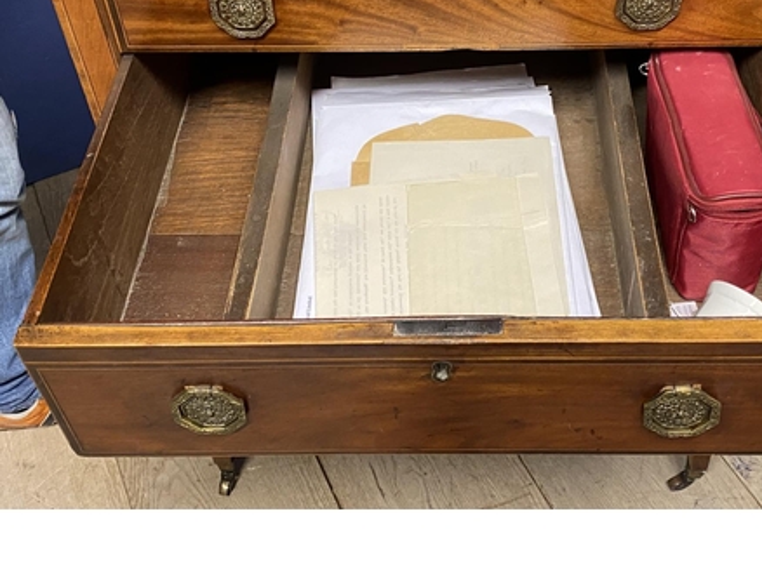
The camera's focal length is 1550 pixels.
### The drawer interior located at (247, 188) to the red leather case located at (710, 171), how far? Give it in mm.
414 mm.

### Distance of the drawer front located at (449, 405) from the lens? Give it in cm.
116.2 cm.

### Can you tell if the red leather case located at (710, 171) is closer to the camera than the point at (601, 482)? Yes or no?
Yes.

